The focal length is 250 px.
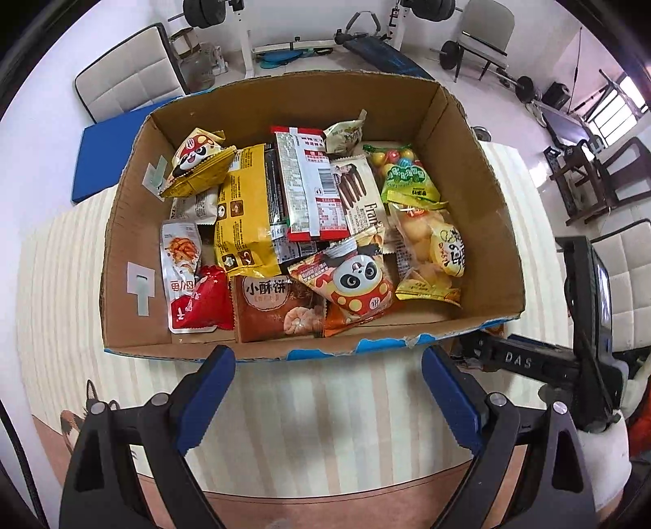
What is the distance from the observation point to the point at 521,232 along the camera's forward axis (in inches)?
10.53

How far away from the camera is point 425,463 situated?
0.21m

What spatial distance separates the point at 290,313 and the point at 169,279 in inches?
5.39

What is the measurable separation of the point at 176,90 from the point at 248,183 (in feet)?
2.42

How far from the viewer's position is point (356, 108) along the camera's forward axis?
0.22m

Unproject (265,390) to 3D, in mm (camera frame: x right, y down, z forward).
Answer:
(-61, 116, 226)

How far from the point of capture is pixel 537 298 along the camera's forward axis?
25.0cm

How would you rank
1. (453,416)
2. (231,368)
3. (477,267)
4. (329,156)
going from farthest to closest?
1. (329,156)
2. (477,267)
3. (231,368)
4. (453,416)

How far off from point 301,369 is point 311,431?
68mm

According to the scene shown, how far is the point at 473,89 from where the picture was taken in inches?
48.69

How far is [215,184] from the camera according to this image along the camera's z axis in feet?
0.68

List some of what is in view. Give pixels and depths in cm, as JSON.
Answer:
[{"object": "yellow bag", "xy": [243, 212], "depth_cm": 21.7}, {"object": "cardboard box", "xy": [467, 154], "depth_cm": 18.2}, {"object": "panda pack", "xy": [349, 285], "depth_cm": 18.6}, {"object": "red-and-white pack", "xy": [313, 183], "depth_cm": 21.5}]

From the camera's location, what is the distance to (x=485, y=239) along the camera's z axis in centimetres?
18.0

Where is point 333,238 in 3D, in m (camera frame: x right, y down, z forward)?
(0.006, -0.032, 0.213)

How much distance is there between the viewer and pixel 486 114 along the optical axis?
1.18m

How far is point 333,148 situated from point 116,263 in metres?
0.23

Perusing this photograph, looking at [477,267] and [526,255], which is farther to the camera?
[526,255]

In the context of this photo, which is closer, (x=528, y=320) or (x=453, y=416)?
(x=453, y=416)
